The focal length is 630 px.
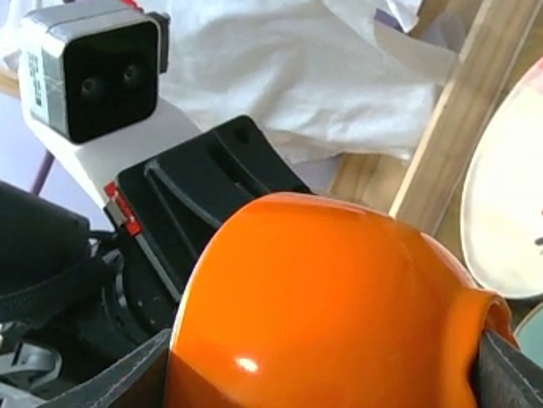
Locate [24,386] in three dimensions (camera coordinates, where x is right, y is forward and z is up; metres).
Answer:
(-0.130, 0.341, -0.097)

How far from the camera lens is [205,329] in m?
0.129

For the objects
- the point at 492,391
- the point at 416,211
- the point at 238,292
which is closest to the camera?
the point at 492,391

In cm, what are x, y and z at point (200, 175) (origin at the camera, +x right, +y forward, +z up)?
(-2.4, 22.9, 1.0)

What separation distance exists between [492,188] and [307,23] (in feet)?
0.692

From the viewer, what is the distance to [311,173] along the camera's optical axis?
0.854 m

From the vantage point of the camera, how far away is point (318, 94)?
25.08 inches

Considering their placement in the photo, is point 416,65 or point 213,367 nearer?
point 213,367

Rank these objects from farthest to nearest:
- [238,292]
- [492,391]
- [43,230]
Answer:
[43,230], [238,292], [492,391]

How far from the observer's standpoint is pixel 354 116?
651mm

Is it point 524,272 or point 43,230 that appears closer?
point 43,230

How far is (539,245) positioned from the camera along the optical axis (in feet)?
1.336

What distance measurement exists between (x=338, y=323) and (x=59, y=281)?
179mm

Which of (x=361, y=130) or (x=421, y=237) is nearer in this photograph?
(x=421, y=237)

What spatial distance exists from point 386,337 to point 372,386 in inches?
0.42

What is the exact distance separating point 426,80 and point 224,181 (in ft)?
1.415

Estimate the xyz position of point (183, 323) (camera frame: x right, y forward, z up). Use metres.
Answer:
(-0.018, 0.133, -0.025)

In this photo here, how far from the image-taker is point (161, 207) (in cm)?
22.9

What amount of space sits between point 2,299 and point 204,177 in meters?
0.106

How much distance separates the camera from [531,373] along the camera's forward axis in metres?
0.102

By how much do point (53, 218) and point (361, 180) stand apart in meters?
0.596

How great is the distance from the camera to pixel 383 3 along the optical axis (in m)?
0.450

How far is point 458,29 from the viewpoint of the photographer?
679 mm
